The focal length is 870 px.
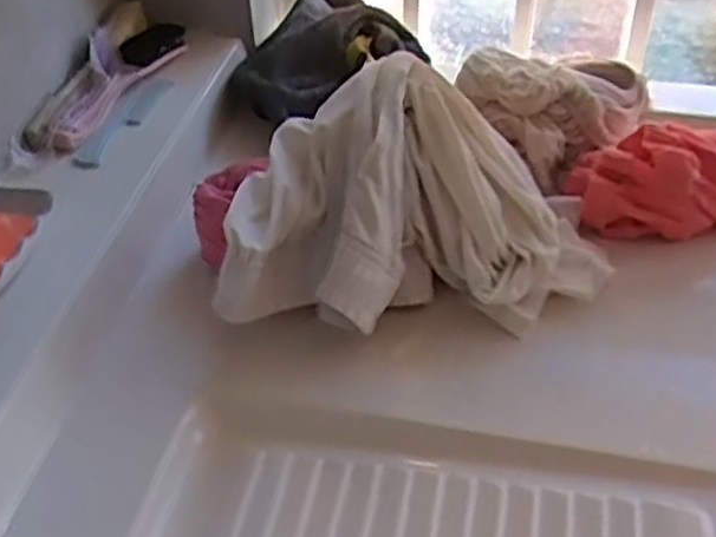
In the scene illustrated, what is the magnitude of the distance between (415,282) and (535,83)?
217 mm

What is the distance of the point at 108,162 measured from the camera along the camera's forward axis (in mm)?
760

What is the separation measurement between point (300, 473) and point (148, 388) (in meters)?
0.123

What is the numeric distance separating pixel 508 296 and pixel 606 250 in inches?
5.31

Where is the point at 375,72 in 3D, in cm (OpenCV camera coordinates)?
(1.2, -14.1, 62.9)

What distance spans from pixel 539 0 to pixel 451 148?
0.498 m

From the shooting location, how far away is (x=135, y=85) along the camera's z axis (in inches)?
32.86

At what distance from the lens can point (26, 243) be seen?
644 millimetres

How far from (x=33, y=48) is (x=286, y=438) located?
443mm

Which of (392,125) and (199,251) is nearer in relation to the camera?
(392,125)

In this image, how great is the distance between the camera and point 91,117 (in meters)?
0.795

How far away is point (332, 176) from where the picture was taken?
63.4 centimetres

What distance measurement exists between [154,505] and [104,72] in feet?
1.497

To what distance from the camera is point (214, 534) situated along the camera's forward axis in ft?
1.808

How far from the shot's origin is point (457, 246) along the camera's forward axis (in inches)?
25.71

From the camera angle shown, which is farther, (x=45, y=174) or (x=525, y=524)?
(x=45, y=174)

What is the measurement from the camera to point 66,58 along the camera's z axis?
81.3 centimetres

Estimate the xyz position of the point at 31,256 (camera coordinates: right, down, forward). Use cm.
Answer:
(-24.2, -0.9, 63.9)

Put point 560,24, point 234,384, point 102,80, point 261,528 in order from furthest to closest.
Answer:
point 560,24
point 102,80
point 234,384
point 261,528

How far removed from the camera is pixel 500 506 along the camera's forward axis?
1.862 feet

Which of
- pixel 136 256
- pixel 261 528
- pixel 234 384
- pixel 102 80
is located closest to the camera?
pixel 261 528

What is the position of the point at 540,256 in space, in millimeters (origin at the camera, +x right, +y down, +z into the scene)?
(135, -9, 649)

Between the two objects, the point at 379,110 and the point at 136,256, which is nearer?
the point at 379,110
